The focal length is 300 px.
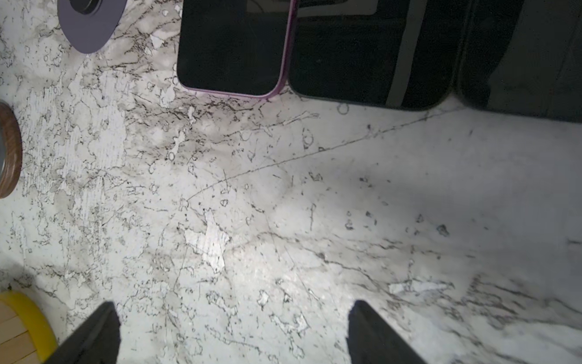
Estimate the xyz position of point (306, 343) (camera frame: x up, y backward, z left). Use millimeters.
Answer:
(-79, -171, -6)

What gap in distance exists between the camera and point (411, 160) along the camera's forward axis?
146mm

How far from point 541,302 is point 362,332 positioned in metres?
0.086

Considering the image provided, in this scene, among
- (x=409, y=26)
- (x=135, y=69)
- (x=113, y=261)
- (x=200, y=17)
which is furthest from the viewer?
(x=113, y=261)

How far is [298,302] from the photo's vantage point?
169mm

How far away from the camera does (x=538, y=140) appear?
0.133m

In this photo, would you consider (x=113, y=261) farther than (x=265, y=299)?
Yes

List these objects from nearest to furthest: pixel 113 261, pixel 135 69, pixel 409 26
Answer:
1. pixel 409 26
2. pixel 135 69
3. pixel 113 261

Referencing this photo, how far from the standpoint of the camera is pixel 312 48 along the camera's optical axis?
146mm

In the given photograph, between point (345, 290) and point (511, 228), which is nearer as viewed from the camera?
point (511, 228)

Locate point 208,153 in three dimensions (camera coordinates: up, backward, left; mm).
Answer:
(17, -176, 52)

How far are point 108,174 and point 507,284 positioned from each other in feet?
0.774

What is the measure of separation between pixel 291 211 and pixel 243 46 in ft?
0.291

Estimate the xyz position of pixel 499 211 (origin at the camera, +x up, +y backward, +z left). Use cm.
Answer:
(-1.0, -14.0, -8.1)

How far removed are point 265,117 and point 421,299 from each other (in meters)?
0.110

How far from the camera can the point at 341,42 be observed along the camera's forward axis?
0.464ft

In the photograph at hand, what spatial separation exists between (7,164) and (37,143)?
0.139ft

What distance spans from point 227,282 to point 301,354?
53 mm

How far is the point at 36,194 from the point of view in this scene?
23.7 cm

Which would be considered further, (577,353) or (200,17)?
(200,17)

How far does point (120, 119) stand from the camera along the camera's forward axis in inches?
7.74

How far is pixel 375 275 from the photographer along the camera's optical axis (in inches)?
6.16

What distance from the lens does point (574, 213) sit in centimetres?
13.4
